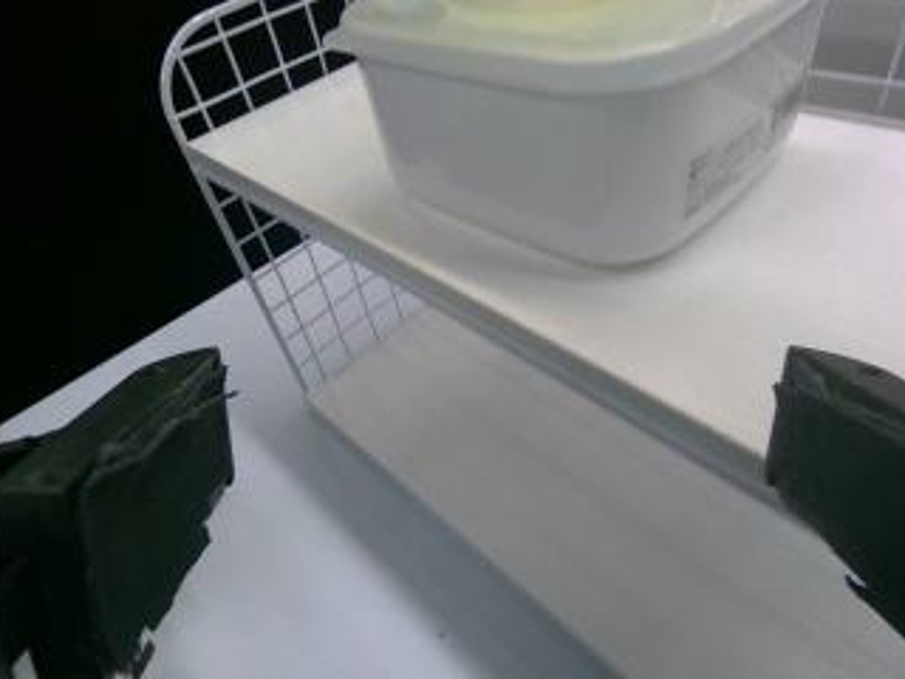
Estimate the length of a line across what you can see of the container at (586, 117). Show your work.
True span ≈ 12.6 cm
Opposite edges: (380, 132), (787, 132)
Span in pixels = 787 - 380 = 407 px
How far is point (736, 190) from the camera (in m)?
0.179
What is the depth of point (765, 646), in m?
0.266
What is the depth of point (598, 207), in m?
0.161
